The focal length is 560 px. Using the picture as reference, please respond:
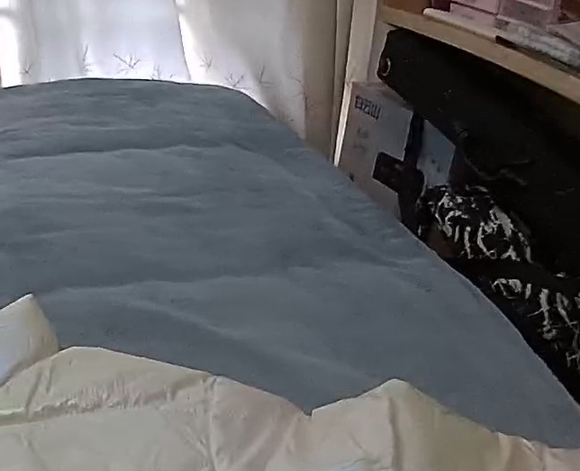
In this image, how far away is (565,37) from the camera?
0.956m

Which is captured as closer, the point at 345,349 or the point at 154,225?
the point at 345,349

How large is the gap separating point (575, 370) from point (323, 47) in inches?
33.51

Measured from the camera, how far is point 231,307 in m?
0.655

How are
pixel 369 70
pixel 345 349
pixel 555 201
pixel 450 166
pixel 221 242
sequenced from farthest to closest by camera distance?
pixel 369 70 → pixel 450 166 → pixel 555 201 → pixel 221 242 → pixel 345 349

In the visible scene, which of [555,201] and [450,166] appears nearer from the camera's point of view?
[555,201]

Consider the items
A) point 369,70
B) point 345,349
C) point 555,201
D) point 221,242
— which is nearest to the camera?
point 345,349

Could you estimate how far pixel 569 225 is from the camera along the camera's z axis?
892 mm

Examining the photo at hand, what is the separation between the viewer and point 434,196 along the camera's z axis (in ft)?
3.916

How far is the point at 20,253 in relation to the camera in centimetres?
67.5

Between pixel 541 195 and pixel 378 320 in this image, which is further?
pixel 541 195

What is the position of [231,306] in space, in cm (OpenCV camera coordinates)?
(-6.9, 8.5, 65.9)

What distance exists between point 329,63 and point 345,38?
79 mm

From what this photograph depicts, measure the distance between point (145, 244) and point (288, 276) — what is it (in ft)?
0.653

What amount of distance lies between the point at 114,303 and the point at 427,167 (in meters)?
0.841

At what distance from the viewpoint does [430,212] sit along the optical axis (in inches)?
47.49

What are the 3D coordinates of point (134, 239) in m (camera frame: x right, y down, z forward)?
(-0.213, 0.003, 0.748)

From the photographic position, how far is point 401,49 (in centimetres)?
123.8

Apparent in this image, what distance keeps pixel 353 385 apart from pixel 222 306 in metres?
0.186

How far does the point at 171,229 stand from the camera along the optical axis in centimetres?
79.3

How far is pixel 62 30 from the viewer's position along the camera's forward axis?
1.099 metres

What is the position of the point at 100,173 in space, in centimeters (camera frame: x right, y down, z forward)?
(-31.7, -11.2, 90.9)

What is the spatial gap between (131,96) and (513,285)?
0.879 metres
